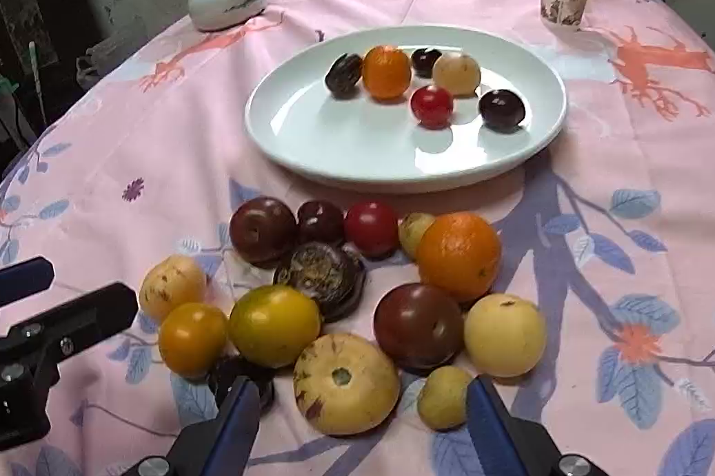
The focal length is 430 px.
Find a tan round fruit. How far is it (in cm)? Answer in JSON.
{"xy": [345, 381], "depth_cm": 17.3}
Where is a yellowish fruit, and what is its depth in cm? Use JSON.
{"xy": [272, 322], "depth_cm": 18.1}
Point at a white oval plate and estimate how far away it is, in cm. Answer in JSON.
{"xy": [356, 142], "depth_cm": 30.9}
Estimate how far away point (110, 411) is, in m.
0.199
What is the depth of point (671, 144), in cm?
26.6
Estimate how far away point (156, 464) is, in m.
0.073
